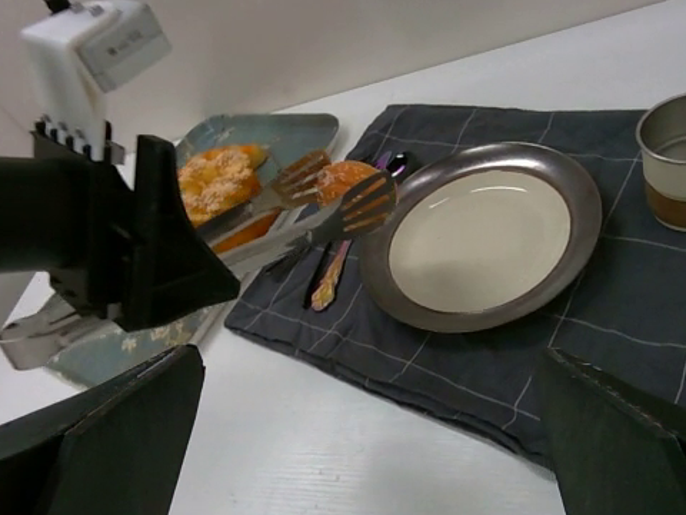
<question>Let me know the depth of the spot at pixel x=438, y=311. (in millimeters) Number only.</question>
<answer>475</answer>
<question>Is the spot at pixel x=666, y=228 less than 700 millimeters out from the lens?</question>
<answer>Yep.</answer>
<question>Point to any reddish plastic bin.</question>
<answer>No reddish plastic bin in this image.</answer>
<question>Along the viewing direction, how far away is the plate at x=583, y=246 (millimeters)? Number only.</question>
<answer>438</answer>
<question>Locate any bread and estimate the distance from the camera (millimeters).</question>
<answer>x=343, y=180, 401 millimeters</answer>
